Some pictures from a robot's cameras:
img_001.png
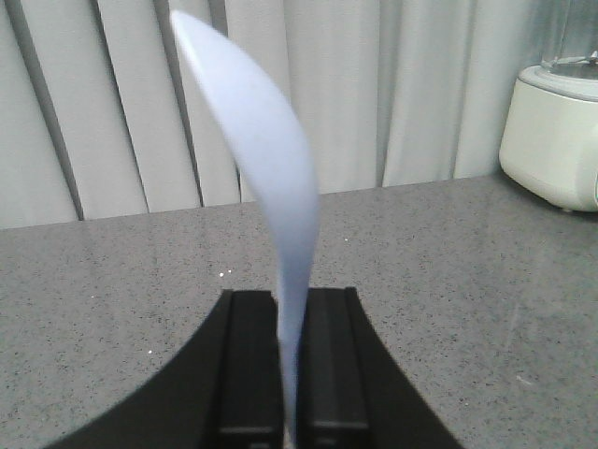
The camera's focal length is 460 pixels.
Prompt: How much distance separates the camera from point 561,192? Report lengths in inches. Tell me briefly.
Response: That's 24.7 in.

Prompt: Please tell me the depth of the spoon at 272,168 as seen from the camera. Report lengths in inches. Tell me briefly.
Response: The spoon at 272,168 sits about 3.7 in away.

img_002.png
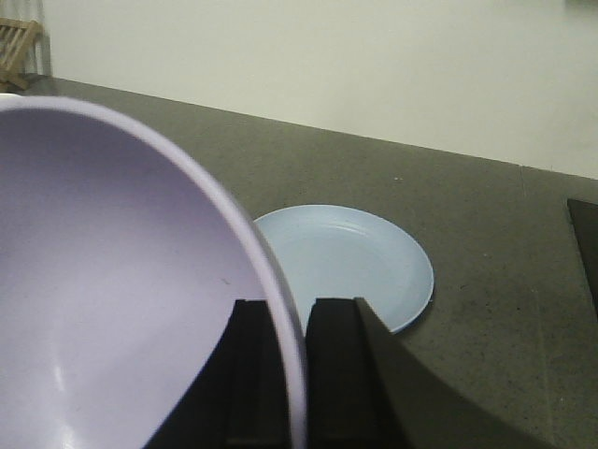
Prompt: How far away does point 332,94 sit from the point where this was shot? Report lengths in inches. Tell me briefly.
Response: Roughly 33.4 in from the viewpoint.

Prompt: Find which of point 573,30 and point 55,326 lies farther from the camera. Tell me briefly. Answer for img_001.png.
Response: Point 573,30 sits farther back.

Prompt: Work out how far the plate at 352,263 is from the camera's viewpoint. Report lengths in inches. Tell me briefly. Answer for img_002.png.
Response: It's roughly 20.8 in from the lens.

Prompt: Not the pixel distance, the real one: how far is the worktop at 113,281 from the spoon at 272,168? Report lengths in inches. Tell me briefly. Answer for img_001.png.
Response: approx 20.4 in

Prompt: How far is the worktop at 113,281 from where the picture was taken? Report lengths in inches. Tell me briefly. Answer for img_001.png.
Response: 22.0 in.

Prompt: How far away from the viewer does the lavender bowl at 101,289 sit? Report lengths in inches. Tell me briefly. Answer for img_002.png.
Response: About 6.2 in from the camera.

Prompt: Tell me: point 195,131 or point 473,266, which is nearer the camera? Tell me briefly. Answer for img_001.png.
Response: Point 473,266, by the look of it.

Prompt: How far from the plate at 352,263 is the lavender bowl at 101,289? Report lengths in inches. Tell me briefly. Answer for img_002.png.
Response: Roughly 15.5 in.

